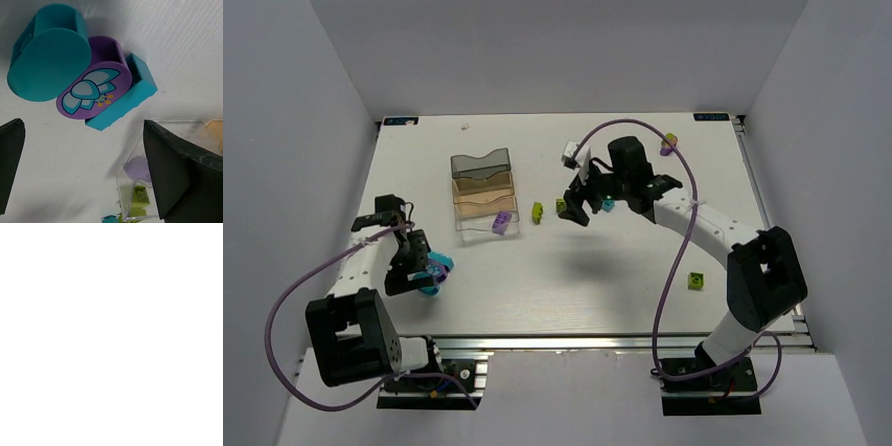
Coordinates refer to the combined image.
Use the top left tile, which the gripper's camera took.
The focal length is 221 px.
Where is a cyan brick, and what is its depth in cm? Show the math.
Location: (129, 100)
Edge pixels: (107, 127), (147, 65)
Apparent size = sqrt((147 - 107)^2 + (127 - 65)^2) = 74 px
Actual size: about 6.2 cm
Depth = focal length * actual size / apparent size = 221 * 6.2 / 74 = 18.5 cm
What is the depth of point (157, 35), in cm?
17.0
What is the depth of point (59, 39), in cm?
12.3
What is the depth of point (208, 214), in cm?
6.8
